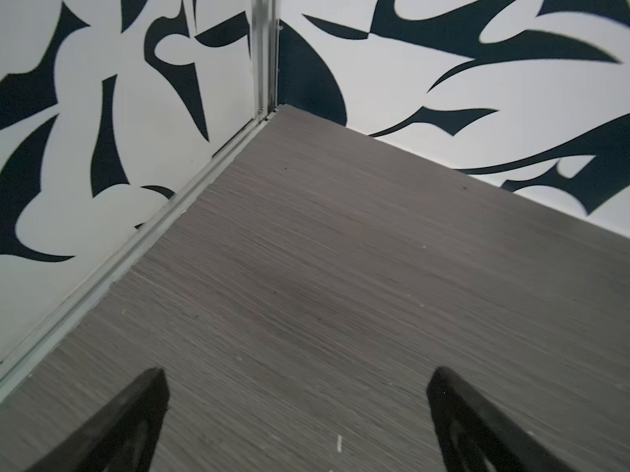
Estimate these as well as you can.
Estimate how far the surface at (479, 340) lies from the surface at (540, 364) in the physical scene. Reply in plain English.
About 0.056 meters apart.
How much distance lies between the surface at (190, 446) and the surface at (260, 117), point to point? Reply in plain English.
Straight line: 0.462 meters.
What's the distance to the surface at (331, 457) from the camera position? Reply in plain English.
Looks like 0.214 meters.
